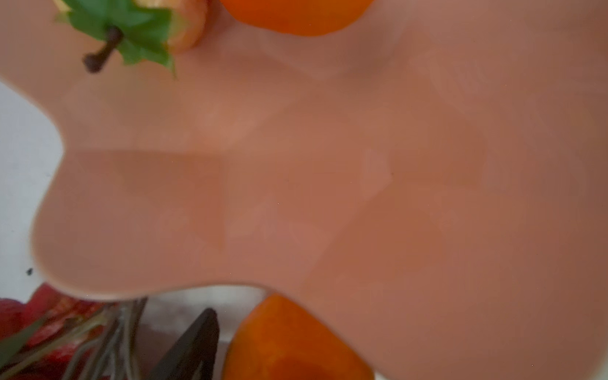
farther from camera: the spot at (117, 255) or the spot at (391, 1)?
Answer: the spot at (391, 1)
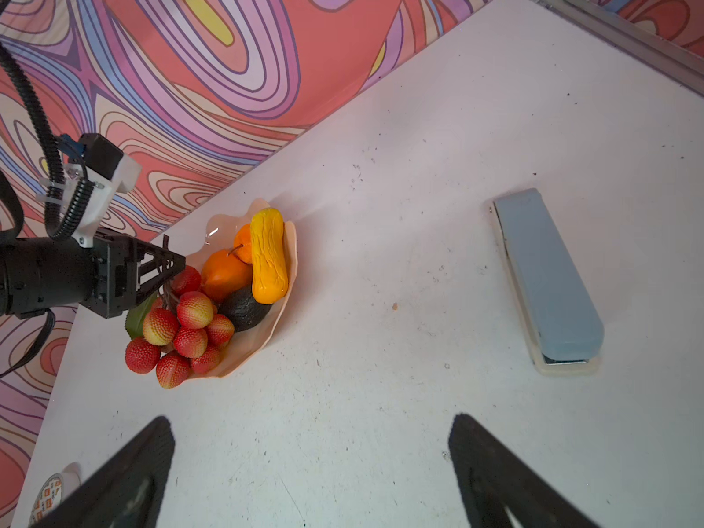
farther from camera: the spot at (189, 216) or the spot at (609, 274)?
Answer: the spot at (189, 216)
